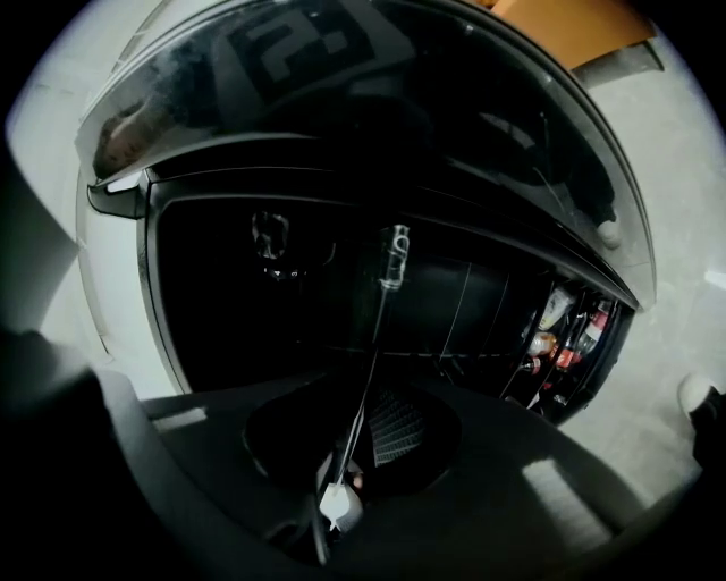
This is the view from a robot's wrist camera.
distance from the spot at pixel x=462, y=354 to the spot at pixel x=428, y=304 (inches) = 8.7
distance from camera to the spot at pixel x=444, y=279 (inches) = 16.1
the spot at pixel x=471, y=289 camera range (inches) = 16.4
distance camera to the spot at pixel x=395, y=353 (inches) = 17.6
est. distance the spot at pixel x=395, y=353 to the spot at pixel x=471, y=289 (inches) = 10.6
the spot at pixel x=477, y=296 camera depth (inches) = 16.5
